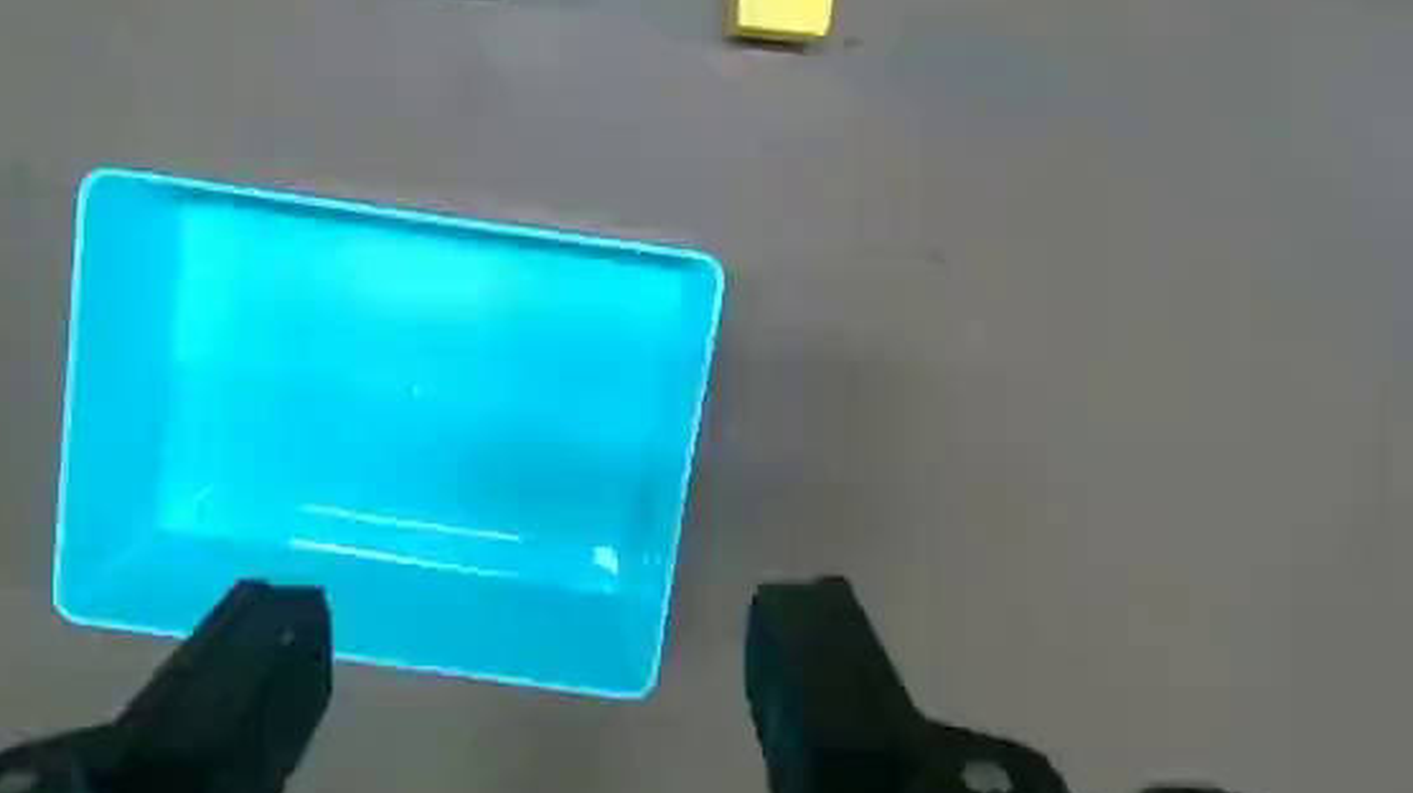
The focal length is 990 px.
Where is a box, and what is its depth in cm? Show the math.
Pixel: (385, 644)
Opposite edges: (341, 658), (405, 212)
Apparent size = √((405 - 341)² + (658 - 212)²) = 451 px
True size ≈ 25.0 cm
Depth = focal length × true size / apparent size = 990 × 25.0 / 451 = 54.9 cm
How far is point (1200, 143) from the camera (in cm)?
57.8
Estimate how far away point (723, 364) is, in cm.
59.6
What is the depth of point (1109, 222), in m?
0.58
